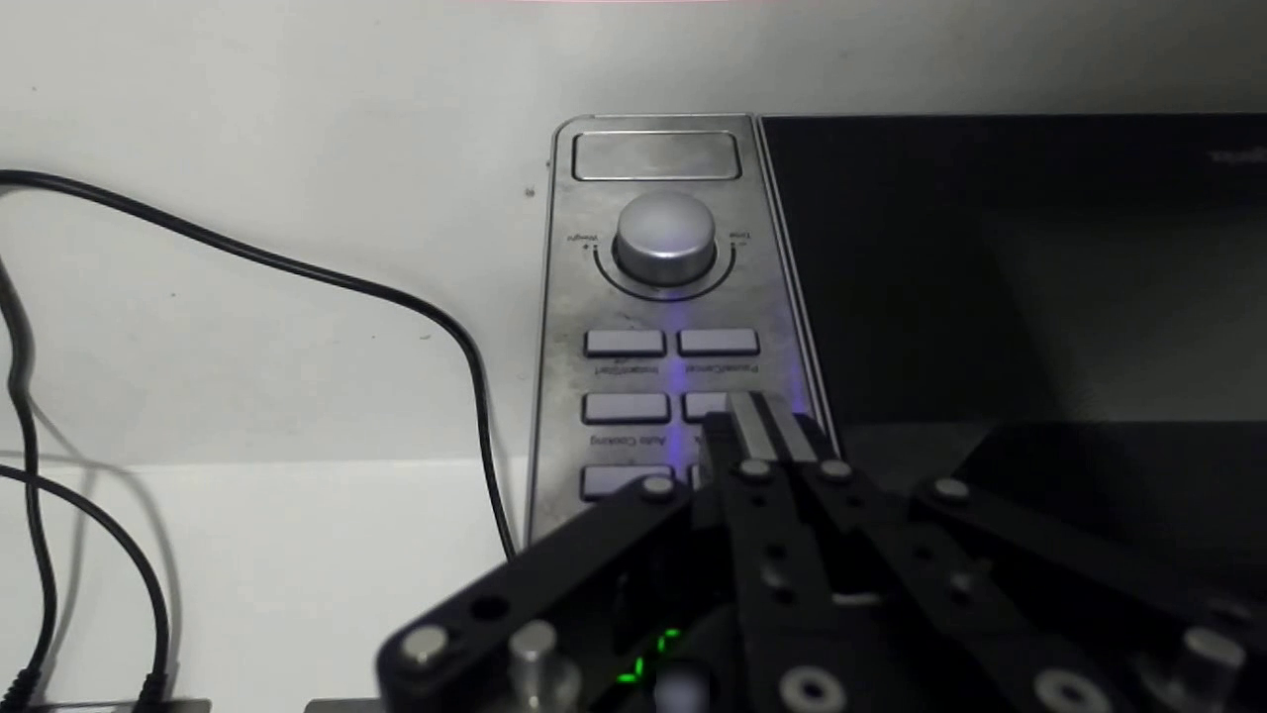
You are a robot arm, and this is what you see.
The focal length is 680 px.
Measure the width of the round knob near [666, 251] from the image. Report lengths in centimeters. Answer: ~3.0 cm
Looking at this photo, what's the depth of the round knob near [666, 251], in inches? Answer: ~8.0 in
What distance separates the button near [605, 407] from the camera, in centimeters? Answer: ~18.1 cm
